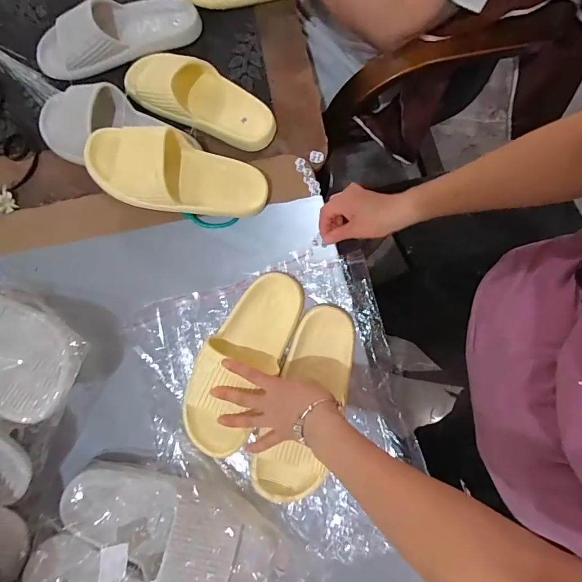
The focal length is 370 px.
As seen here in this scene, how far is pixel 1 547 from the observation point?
429 mm

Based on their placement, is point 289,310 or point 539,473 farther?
point 289,310

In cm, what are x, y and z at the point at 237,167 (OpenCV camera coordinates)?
(-7.6, -17.6, 52.2)

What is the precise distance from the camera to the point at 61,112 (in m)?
0.57

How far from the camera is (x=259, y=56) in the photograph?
62.5 cm

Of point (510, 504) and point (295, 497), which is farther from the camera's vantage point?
point (295, 497)

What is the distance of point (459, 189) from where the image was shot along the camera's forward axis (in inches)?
15.70

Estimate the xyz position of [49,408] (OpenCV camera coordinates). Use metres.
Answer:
(-0.268, 0.131, 0.400)

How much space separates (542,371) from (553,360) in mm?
14

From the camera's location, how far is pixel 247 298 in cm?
50.9

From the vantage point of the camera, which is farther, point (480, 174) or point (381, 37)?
point (381, 37)

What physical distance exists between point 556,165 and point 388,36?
44.8cm

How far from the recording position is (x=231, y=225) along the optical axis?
1.813ft

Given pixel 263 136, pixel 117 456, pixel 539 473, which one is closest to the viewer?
pixel 539 473

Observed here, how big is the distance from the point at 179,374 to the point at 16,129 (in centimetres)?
48.4

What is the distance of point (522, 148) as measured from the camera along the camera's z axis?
353mm

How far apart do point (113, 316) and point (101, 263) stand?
0.08 metres

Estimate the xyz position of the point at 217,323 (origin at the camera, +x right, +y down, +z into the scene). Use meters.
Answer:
(-0.106, 0.046, 0.523)

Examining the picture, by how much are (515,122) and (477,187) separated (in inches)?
29.55

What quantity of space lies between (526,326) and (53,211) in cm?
63.5

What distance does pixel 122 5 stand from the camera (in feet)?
2.02

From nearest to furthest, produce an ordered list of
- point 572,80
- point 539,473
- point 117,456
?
1. point 539,473
2. point 117,456
3. point 572,80

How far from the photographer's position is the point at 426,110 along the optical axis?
3.101 ft
